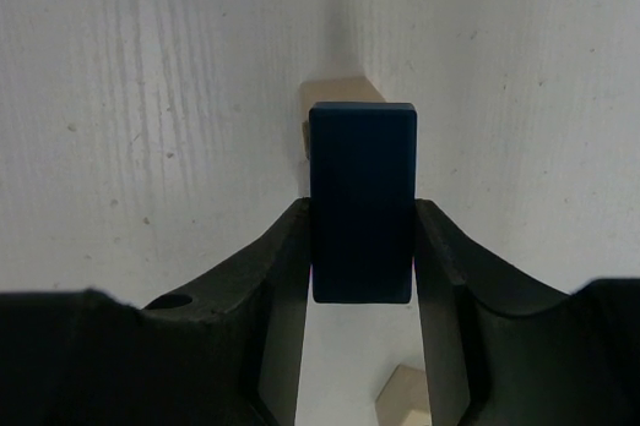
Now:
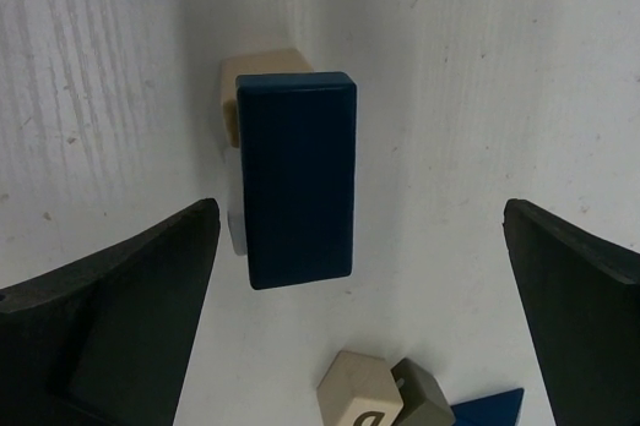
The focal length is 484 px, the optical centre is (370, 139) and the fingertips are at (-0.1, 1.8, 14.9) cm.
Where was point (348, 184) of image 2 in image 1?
[408, 205]
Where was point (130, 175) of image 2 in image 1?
[216, 187]
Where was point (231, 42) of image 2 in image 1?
[307, 70]
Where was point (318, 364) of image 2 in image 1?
[377, 376]
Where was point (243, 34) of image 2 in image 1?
[318, 63]
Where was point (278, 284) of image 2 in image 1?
[339, 301]
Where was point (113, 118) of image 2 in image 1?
[205, 136]
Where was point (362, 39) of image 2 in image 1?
[424, 68]
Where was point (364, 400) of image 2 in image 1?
[421, 414]
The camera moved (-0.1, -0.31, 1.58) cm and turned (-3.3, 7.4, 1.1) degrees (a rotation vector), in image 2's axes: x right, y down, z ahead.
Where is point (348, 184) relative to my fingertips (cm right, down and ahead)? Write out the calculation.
Same point in image 1: (408, 205)
Lens distortion: small
Without the rotation = (408, 205) rotated by (3.3, -7.4, -1.1) degrees = (346, 177)
Parallax in y = 177 − 184 = -7 px, too small to triangulate
Estimated depth ≈ 13.2 cm
Right of the camera = (x − centre x) × depth / focal length = (348 − 370) × 13.2 / 484 = -0.6 cm
Down from the camera = (y − centre y) × depth / focal length = (184 − 139) × 13.2 / 484 = 1.2 cm
Offset = (right, down, depth) − fingertips = (-0.6, 1.2, 13.2) − (-0.1, 1.8, 14.9) = (-0.5, -0.6, -1.7) cm
Between the fingers? maybe
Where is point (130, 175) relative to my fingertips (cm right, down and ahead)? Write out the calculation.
Same point in image 1: (216, 187)
Lens distortion: small, but the parallax is too slight for a reliable depth
Estimated depth ≈ 18.4 cm
Right of the camera = (x − centre x) × depth / focal length = (130 − 370) × 18.4 / 484 = -9.1 cm
Down from the camera = (y − centre y) × depth / focal length = (175 − 139) × 18.4 / 484 = 1.4 cm
Offset = (right, down, depth) − fingertips = (-9.1, 1.4, 18.4) − (-0.1, 1.8, 14.9) = (-9.0, -0.4, 3.5) cm
Between the fingers? no
